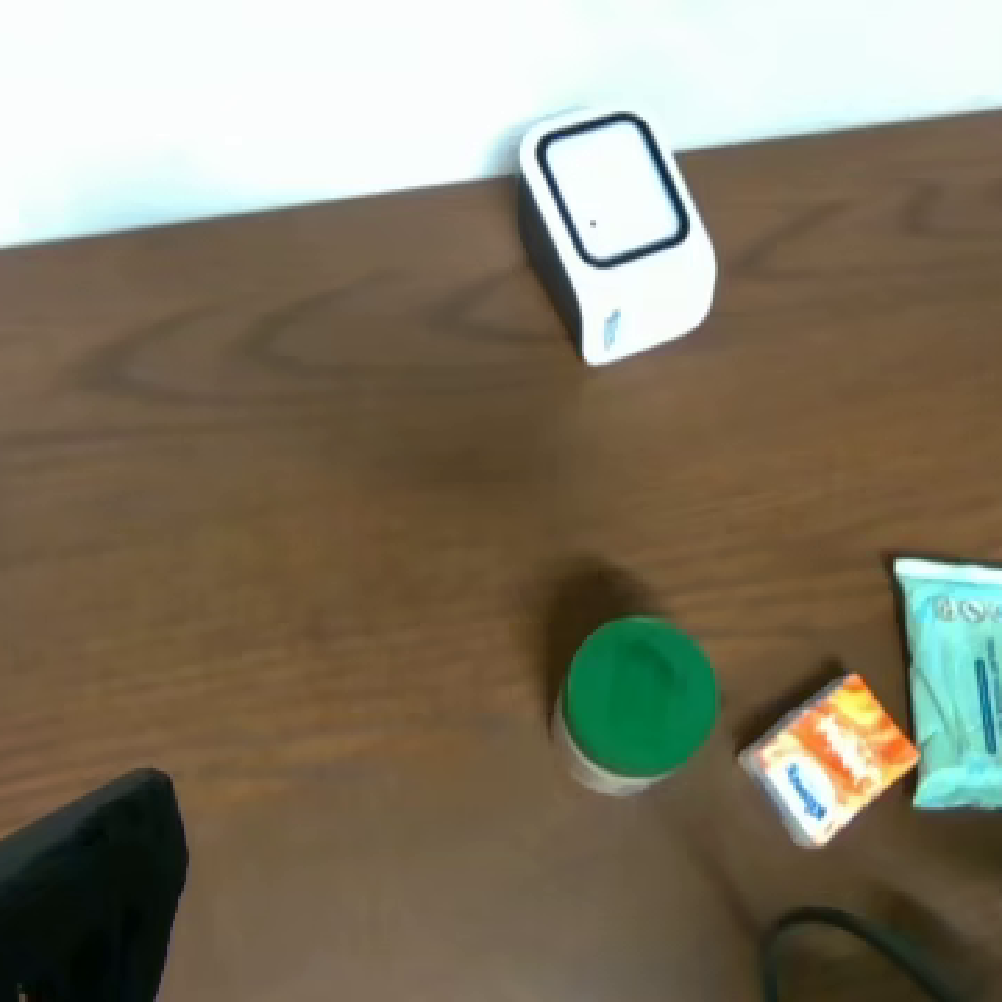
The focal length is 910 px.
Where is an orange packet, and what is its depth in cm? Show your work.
Location: (836, 752)
Opposite edges: (794, 714), (865, 806)
Size in the image = √((865 - 794)² + (806 - 714)²) = 116 px
Real size ≈ 5.5 cm
Depth = focal length · real size / size in the image = 910 · 5.5 / 116 = 43.1 cm
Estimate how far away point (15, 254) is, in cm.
53.6
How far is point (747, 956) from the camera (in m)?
0.425
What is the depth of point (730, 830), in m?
0.448
